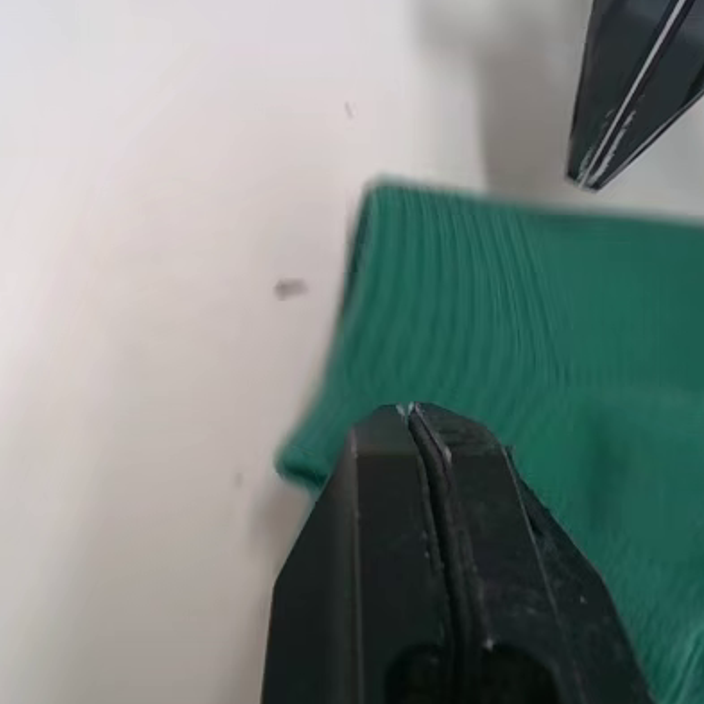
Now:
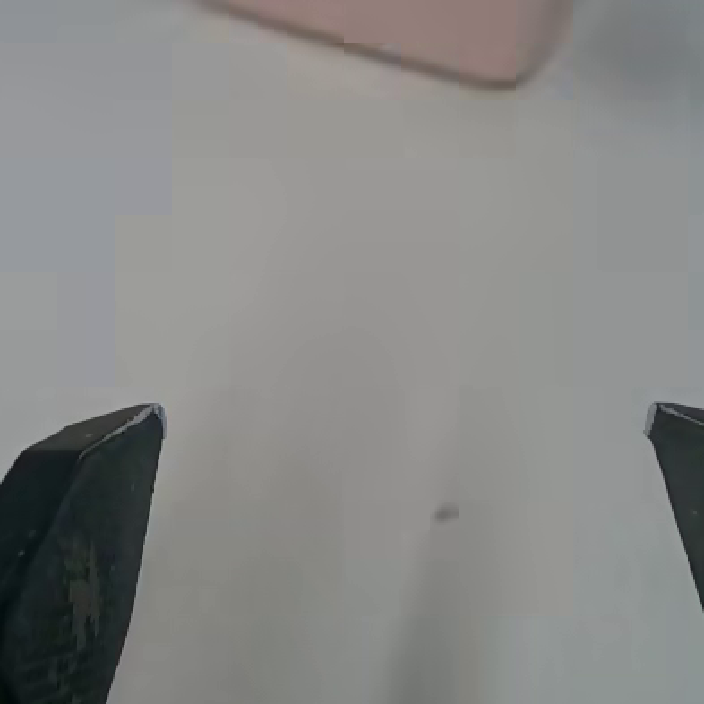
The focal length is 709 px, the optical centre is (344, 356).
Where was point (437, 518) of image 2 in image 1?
[288, 303]
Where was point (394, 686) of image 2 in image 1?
[263, 510]
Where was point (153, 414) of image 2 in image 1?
on the gripper
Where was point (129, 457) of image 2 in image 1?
on the gripper
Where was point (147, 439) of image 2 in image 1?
on the gripper
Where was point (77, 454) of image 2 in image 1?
on the gripper
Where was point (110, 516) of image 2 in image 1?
on the gripper
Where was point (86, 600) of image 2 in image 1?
on the gripper
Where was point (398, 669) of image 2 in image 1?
[265, 488]
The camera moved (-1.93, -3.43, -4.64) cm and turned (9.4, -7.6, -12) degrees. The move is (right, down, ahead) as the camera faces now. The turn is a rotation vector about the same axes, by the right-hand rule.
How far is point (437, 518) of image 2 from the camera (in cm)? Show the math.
In image 1: (288, 303)
Lens distortion: small
With the camera's turn undone = (288, 303) rotated by (-9.4, 7.6, 12) degrees = (382, 418)
Disparity in y = 418 − 518 = -100 px
Pixels from centre = 418 − 356 = 62 px
Depth = (focal length × move down − pixels from centre × move ahead) ÷ disparity = (709 × (-3.43) − 62 × (-4.64)) ÷ (-100) = (-2431.87 − (-287.68)) ÷ (-100) = -2144.19 ÷ (-100) = 21.4 cm
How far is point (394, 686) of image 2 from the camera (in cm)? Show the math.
In image 1: (263, 510)
Lens distortion: small
With the camera's turn undone = (263, 510) rotated by (-9.4, 7.6, 12) degrees = (311, 623)
Disparity in x = 311 − 394 = -83 px
Pixels from centre = 311 − 344 = -33 px
Depth = (focal length × move right − pixels from centre × move ahead) ÷ disparity = (709 × (-1.93) − (-33) × (-4.64)) ÷ (-83) = (-1368.37 − 153.12) ÷ (-83) = -1521.49 ÷ (-83) = 18.3 cm
